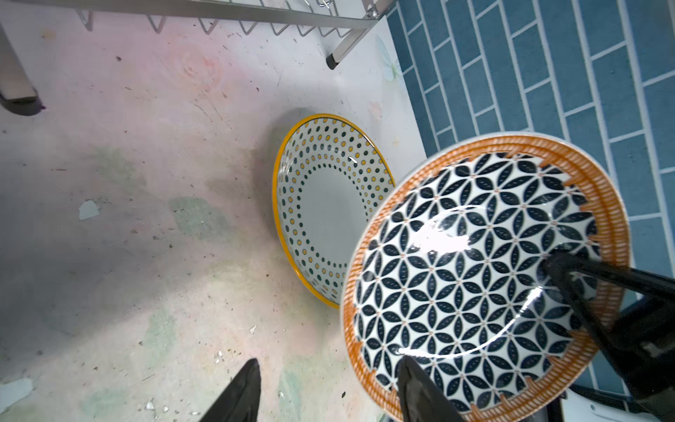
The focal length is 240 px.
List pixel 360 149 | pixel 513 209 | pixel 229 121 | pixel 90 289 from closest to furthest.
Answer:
1. pixel 90 289
2. pixel 513 209
3. pixel 229 121
4. pixel 360 149

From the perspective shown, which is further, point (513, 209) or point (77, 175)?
point (513, 209)

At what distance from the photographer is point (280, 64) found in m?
0.269

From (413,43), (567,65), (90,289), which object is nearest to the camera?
(90,289)

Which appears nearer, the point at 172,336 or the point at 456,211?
the point at 172,336

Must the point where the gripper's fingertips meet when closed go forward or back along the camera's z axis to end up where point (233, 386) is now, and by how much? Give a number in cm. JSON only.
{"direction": "back", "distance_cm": 2.2}

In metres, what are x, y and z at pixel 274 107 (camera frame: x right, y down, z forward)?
(-0.060, -0.118, 0.254)

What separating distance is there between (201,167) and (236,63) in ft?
0.361

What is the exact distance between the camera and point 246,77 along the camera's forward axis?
23.7 cm

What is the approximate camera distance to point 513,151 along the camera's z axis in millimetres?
171

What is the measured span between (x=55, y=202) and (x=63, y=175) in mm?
16

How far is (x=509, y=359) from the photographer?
20.2 centimetres

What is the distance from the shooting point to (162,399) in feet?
0.515

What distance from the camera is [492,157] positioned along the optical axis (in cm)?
17.4

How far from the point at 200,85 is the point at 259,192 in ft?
0.320

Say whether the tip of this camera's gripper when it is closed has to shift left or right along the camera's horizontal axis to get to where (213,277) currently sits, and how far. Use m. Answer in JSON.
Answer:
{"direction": "left", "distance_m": 0.093}

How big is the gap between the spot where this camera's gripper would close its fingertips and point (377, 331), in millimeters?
107

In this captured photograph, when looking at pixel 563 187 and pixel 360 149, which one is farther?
pixel 360 149

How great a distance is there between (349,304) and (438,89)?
52.6cm

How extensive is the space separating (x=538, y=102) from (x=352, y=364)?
52.5 centimetres

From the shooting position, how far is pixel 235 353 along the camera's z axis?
0.630 feet

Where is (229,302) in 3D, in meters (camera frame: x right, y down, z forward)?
(-0.083, 0.059, 0.194)

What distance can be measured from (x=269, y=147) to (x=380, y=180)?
0.150 meters

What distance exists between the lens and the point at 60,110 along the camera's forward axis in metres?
0.144

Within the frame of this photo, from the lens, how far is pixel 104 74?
16.1 centimetres

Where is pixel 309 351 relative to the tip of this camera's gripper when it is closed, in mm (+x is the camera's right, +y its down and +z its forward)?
(-20, 69, 145)

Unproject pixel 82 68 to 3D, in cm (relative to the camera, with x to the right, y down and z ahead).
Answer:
(-16.1, -9.6, 15.4)
